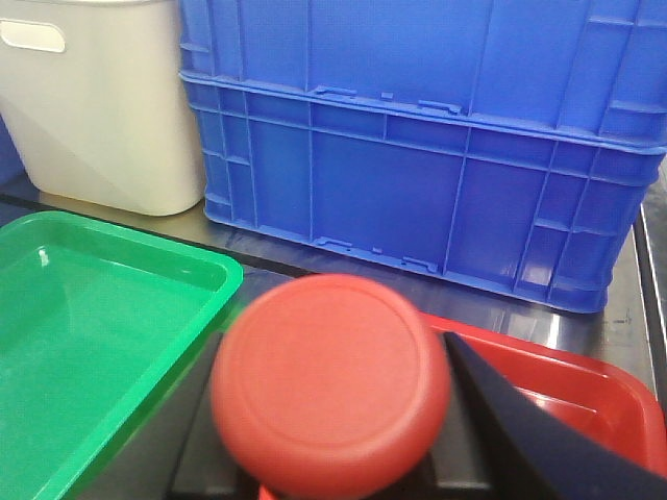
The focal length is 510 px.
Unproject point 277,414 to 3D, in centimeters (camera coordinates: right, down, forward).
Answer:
(-0.9, 2.7, 7.8)

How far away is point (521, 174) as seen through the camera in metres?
0.417

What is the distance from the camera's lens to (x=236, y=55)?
1.513 feet

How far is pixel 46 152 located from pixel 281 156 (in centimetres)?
27.8

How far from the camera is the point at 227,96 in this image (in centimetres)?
48.1

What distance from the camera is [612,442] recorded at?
0.358 meters

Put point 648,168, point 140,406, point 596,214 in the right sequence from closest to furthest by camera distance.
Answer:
point 140,406, point 648,168, point 596,214

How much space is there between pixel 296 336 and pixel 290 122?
0.403 metres

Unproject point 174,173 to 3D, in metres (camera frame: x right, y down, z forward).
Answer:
(-0.172, -0.065, 0.555)

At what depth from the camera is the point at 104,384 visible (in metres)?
0.396

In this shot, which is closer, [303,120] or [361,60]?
[361,60]

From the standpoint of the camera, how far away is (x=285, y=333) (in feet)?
0.292

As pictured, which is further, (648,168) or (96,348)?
(96,348)

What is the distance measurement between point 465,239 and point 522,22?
7.36 inches

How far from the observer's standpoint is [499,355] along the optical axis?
15.51 inches

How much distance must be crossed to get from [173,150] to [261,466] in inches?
19.92

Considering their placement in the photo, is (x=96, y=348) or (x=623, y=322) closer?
(x=96, y=348)

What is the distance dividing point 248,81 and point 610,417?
39.3 cm

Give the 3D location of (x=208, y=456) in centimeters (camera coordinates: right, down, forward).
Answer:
(-1.9, 3.4, 8.0)

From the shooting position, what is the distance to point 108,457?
336mm

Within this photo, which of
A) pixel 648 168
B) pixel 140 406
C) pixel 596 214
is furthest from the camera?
pixel 596 214

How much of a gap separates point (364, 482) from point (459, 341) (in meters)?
0.042

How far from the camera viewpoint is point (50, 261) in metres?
0.517
